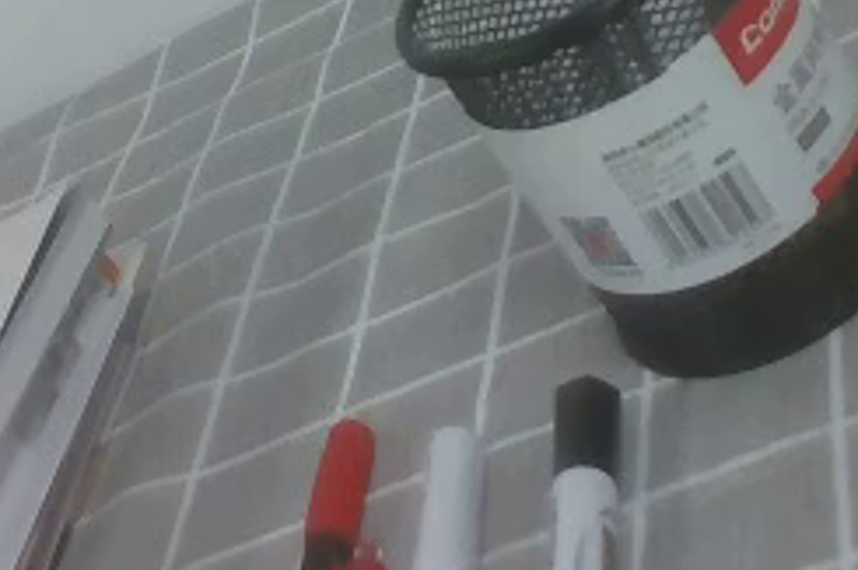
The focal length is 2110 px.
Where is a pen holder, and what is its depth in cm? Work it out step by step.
Position in the image: (660, 96)
Endpoints: (519, 190), (821, 28)
Apparent size = √((821 − 519)² + (190 − 28)²) = 343 px
Actual size ≈ 7.5 cm
Distance from the camera = focal length × actual size ÷ apparent size = 2110 × 7.5 ÷ 343 = 46.1 cm
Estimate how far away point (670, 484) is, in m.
0.46
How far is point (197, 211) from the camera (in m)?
0.73
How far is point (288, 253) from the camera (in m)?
0.66
